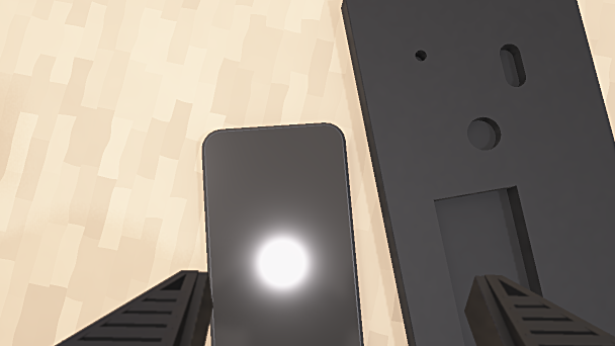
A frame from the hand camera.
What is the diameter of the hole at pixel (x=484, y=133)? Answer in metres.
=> Approximately 0.016 m
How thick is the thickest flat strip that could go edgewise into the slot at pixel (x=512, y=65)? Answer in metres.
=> Approximately 0.010 m
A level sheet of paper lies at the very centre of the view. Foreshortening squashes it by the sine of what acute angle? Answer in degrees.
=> Approximately 79°
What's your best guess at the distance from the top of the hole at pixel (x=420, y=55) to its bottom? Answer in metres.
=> Approximately 0.007 m
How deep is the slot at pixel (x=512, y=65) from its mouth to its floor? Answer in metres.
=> Approximately 0.007 m
